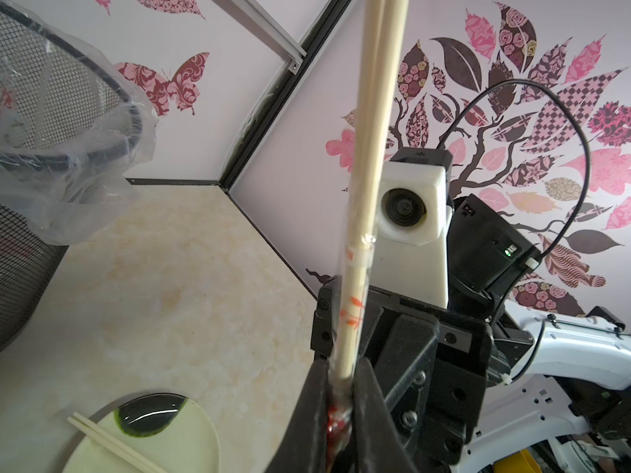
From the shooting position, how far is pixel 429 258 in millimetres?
131

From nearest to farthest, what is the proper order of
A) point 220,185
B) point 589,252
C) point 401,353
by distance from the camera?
point 401,353, point 589,252, point 220,185

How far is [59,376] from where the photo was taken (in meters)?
0.332

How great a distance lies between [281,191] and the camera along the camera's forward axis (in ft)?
2.789

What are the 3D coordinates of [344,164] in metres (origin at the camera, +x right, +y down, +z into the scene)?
(0.086, -0.198, 0.758)

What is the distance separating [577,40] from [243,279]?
0.880 meters

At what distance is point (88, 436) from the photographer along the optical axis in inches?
11.91

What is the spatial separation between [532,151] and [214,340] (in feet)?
2.532

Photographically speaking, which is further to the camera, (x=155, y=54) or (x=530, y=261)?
(x=155, y=54)

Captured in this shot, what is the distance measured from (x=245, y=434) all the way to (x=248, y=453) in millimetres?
23

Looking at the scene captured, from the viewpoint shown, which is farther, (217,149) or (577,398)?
(217,149)

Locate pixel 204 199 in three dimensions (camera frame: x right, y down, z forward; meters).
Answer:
(-0.295, -0.096, 0.741)

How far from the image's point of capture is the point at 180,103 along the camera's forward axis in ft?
2.034

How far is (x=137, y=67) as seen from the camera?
0.510m

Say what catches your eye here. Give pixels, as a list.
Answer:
- sleeve [350,311]

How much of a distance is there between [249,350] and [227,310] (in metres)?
0.085

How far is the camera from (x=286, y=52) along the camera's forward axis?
0.713m

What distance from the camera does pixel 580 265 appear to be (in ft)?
1.848
